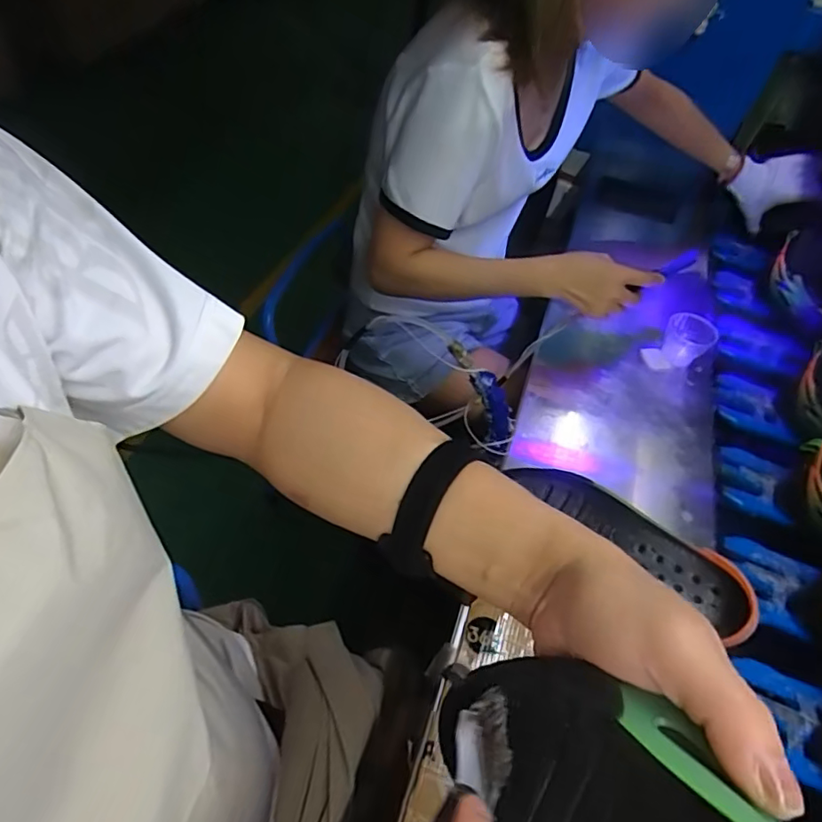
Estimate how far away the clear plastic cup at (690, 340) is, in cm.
77.0
